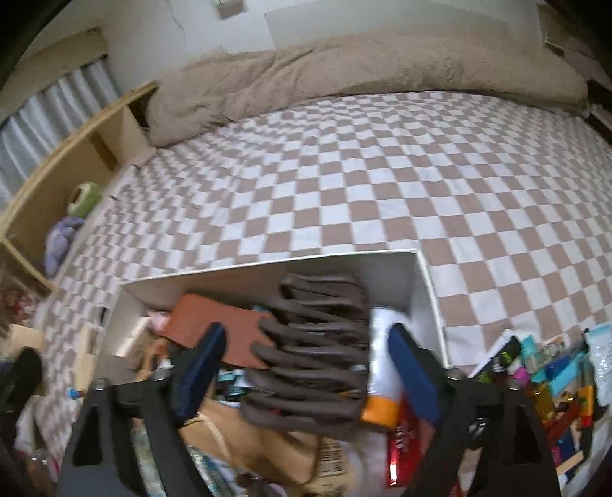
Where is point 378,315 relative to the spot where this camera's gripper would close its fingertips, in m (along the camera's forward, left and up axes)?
(0.019, -0.045, 0.002)

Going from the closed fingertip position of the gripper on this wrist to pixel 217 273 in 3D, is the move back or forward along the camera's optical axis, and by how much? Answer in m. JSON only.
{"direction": "forward", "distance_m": 0.027}

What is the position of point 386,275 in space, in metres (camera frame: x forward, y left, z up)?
(0.137, -0.048, -0.007)

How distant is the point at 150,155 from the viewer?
683mm

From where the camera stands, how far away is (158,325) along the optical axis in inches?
7.61

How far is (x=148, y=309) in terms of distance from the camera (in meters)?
0.212

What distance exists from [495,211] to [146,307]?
0.456m

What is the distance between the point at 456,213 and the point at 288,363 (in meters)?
0.286

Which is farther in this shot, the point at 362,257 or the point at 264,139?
the point at 264,139

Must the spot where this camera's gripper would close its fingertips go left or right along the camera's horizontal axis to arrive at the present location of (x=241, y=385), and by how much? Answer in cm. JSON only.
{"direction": "left", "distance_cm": 4.6}

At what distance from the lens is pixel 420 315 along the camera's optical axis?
0.409ft

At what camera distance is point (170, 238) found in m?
0.392

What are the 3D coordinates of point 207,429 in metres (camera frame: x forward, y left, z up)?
(0.122, 0.069, -0.115)

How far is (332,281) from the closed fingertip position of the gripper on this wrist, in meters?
0.031

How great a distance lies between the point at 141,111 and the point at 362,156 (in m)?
0.999

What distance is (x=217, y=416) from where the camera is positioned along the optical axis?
0.419 feet

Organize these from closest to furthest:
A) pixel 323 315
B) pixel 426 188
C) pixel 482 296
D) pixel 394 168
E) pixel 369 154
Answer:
pixel 323 315
pixel 482 296
pixel 426 188
pixel 394 168
pixel 369 154

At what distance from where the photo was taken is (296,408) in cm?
8.7

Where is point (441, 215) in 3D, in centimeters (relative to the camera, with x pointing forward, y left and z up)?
(26.9, -17.5, 6.2)

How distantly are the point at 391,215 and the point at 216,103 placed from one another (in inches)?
28.87

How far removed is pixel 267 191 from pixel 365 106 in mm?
401

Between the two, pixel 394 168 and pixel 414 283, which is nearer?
pixel 414 283

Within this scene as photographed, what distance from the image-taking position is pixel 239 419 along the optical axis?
12.5 centimetres

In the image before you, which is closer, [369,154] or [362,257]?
[362,257]

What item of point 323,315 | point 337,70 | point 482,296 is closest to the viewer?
point 323,315

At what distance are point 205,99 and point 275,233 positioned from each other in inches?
26.98

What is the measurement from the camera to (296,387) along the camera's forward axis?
9.7 cm
